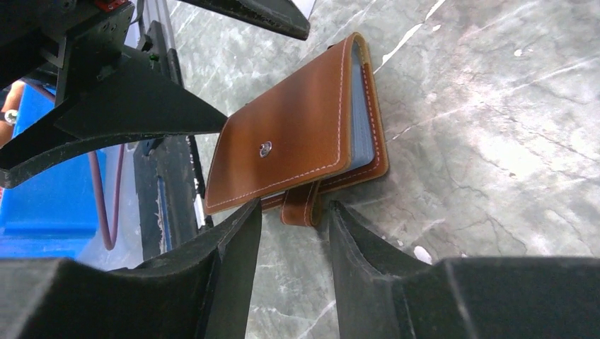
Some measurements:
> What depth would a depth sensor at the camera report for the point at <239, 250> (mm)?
97
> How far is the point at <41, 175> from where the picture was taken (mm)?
425
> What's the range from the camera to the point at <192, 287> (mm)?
60
